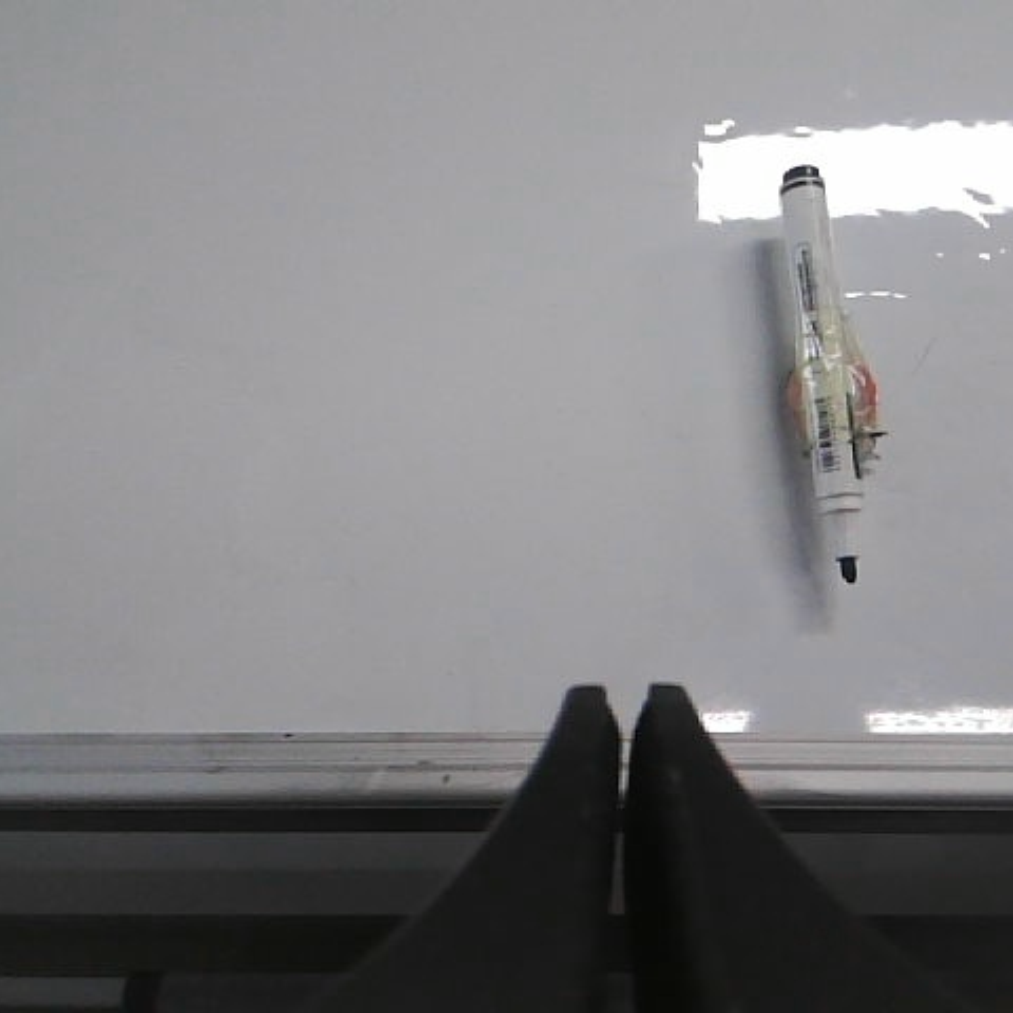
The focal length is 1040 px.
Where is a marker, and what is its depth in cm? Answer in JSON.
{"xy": [832, 389], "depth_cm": 32.3}
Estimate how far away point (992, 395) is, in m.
0.352
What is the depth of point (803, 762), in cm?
31.4
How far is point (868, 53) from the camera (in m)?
0.387
